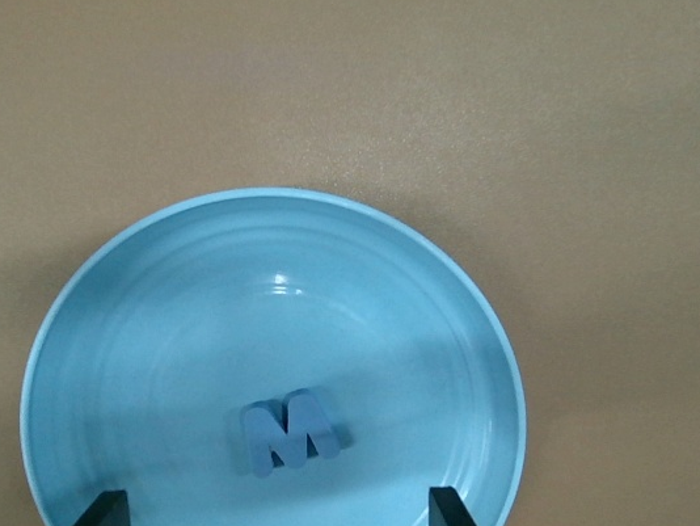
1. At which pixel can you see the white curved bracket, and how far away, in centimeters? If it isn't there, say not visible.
not visible
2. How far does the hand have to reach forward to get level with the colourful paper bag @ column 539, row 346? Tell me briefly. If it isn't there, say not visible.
not visible
